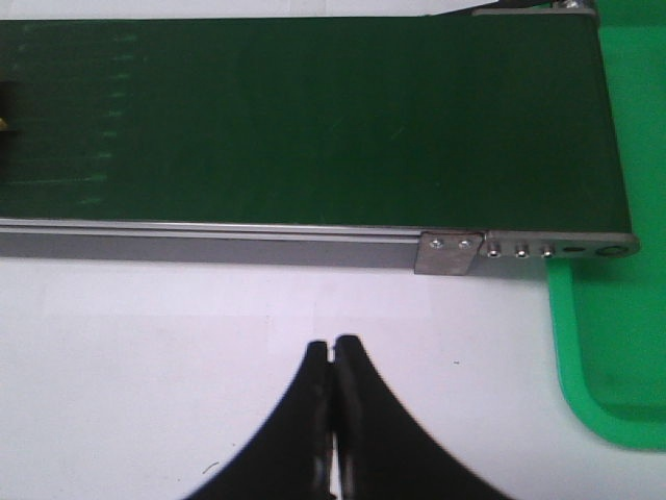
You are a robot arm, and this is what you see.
**Question:** Between saying the metal bracket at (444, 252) is on the photo's right and saying it is on the photo's left, which is accurate, the first or the second?
A. the first
B. the second
**Answer:** A

**Question:** Suppose the picture is rotated 270 degrees clockwise. Is the green tray at (609, 304) then in the top or bottom half?
A. top
B. bottom
**Answer:** A

**Question:** Between saying the metal bracket is on the photo's right and saying it is on the photo's left, which is accurate, the second or the first?
A. the second
B. the first
**Answer:** B

